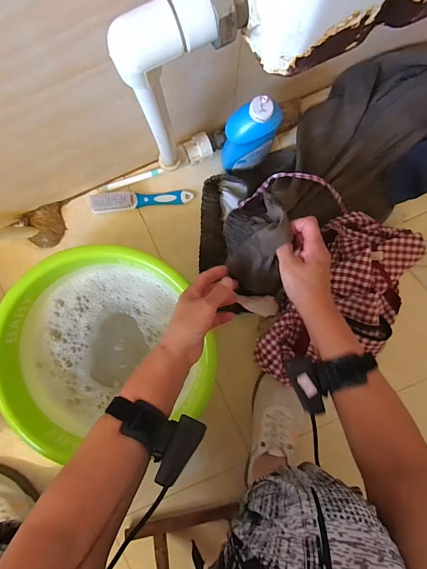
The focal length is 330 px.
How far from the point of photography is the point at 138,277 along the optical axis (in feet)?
1.879

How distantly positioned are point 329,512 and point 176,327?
0.737ft

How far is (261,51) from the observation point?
25.5cm

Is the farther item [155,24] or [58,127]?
[58,127]

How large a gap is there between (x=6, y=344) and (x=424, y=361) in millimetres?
778

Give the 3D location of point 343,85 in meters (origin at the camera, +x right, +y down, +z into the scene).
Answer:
(0.237, -0.364, 0.597)

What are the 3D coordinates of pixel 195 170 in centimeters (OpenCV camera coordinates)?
(-3.5, -21.7, 62.0)

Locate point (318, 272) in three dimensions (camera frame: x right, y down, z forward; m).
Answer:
(0.128, -0.015, 0.396)

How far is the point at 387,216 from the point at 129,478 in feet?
1.975

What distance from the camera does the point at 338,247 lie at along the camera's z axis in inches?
22.27

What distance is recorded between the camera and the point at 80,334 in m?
0.575

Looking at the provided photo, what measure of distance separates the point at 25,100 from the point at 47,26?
0.310ft

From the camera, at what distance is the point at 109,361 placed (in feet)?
1.897

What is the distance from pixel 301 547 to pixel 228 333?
42.2 cm

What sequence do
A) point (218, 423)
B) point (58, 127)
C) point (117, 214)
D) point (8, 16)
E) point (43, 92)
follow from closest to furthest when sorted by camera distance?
1. point (8, 16)
2. point (43, 92)
3. point (58, 127)
4. point (117, 214)
5. point (218, 423)

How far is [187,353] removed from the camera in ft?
1.257

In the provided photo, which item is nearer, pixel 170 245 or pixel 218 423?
pixel 170 245

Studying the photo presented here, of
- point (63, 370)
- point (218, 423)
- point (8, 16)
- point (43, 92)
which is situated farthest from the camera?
point (218, 423)

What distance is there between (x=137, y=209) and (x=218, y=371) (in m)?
0.353

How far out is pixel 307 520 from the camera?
0.239 metres

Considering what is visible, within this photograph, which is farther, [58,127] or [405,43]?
[405,43]

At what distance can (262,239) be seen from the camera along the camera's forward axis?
42.9 cm

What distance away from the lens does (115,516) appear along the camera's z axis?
0.296 m
